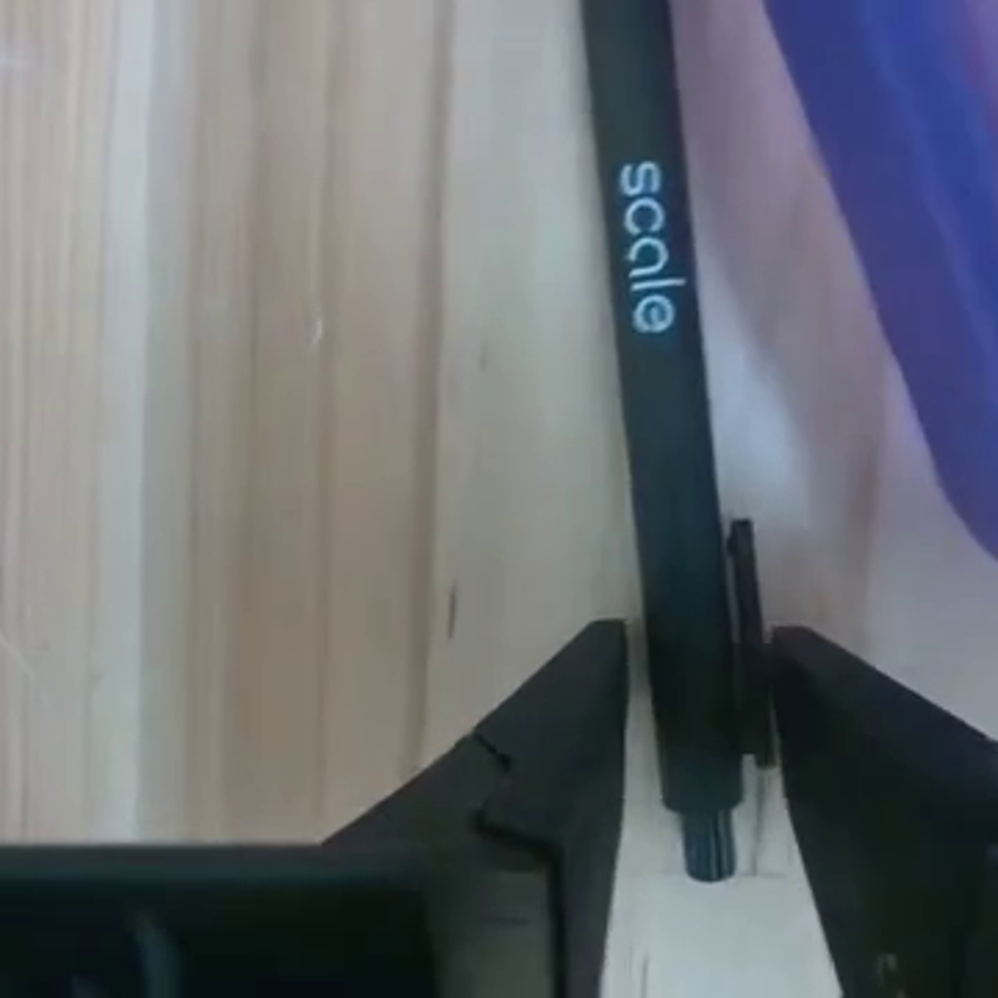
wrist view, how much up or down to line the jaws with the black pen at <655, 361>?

Up 3.7cm.

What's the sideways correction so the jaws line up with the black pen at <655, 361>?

Left 0.6cm.

